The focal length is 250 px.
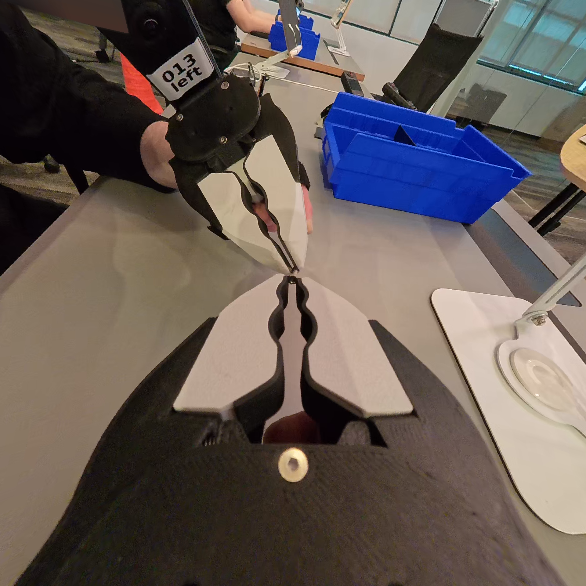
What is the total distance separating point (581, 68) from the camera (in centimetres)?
387.8

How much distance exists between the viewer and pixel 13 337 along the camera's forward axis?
0.18 metres

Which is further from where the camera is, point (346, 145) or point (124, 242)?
point (346, 145)

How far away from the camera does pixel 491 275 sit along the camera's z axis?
363 millimetres

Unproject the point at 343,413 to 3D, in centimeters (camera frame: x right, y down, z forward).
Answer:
(1.4, 3.3, 6.7)

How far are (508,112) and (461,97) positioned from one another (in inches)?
38.03

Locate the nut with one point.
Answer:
[292, 279]

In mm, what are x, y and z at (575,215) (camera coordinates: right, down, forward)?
(3123, -856, 2721)

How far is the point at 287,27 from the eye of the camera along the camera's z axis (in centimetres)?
108.6

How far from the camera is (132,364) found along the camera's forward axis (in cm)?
19.1

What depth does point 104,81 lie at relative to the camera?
29.0cm

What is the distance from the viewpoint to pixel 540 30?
3586 millimetres

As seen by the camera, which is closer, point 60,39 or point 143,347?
point 143,347

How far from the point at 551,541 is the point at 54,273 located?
1.466 feet

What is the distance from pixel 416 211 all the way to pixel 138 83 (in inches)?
103.41

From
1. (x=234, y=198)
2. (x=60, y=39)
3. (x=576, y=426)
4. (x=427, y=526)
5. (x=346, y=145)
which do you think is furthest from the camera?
(x=60, y=39)

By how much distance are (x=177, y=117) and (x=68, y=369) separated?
0.659ft

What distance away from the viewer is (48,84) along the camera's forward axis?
0.26 meters
